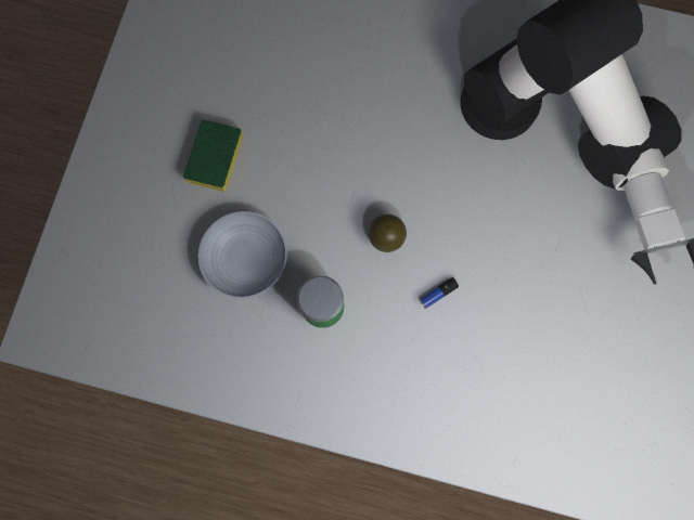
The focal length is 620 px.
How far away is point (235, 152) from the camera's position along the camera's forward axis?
3.689ft

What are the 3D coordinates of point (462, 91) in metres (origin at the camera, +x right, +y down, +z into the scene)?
(0.212, -0.310, 1.144)

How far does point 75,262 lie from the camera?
1.10m

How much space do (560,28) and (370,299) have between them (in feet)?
1.71

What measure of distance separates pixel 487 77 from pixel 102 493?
167.7 cm

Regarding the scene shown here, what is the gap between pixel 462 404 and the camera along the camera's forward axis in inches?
41.38

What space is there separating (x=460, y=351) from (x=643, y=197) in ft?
1.27

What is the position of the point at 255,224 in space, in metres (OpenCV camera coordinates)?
(-0.162, -0.062, 1.097)

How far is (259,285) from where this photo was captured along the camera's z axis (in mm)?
1078

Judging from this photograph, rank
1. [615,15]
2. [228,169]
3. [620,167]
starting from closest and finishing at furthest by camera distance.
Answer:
[615,15]
[620,167]
[228,169]

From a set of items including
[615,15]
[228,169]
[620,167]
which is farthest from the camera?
[228,169]

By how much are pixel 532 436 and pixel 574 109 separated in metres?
0.60

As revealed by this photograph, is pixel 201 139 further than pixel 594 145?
Yes

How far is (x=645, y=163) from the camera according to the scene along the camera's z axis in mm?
1000

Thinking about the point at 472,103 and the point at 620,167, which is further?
the point at 472,103

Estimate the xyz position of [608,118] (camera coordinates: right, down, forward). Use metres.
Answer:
(0.395, -0.213, 0.938)

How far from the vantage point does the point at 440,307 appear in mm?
1084

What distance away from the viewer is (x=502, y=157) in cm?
113.9

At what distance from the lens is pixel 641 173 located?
1.01 metres

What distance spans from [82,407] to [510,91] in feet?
5.36

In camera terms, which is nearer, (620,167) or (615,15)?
(615,15)

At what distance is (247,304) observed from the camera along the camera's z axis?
108.5cm

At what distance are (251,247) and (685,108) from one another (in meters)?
0.84
